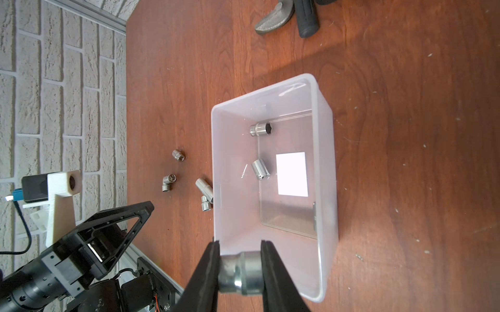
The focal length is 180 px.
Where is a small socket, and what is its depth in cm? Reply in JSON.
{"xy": [261, 129], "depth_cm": 20.8}
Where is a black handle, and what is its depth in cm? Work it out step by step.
Pixel: (308, 25)
Endpoints: (297, 19), (316, 16)
Size in pixels = √((316 − 297)² + (19 − 16)²) = 19 px
True size ≈ 1.9 cm
Depth = focal length × true size ÷ size in pixels = 180 × 1.9 ÷ 19 = 18.0 cm
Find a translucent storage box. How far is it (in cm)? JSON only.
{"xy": [256, 213], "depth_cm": 22.4}
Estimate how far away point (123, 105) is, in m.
0.702
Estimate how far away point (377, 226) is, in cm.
15.0
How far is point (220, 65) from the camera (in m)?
0.286
